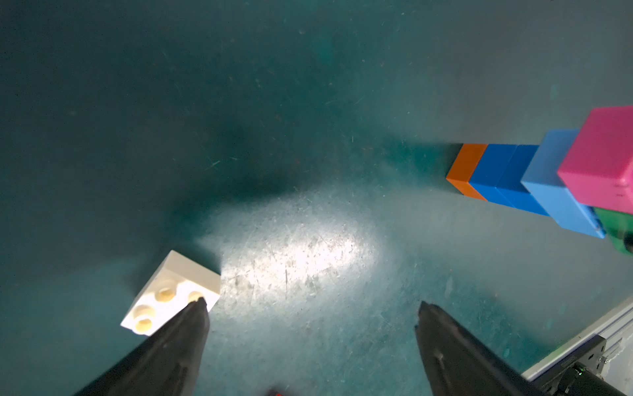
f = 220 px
- the spot at (340, 266) distance to camera: 16 centimetres
- the orange brick at (466, 169) distance from viewpoint: 17 centimetres
- the cream brick at (174, 291) camera distance: 11 centimetres
- the spot at (522, 123)/the light blue brick at (556, 185) farther from lens: The spot at (522, 123)
- the spot at (430, 106) camera distance: 16 centimetres
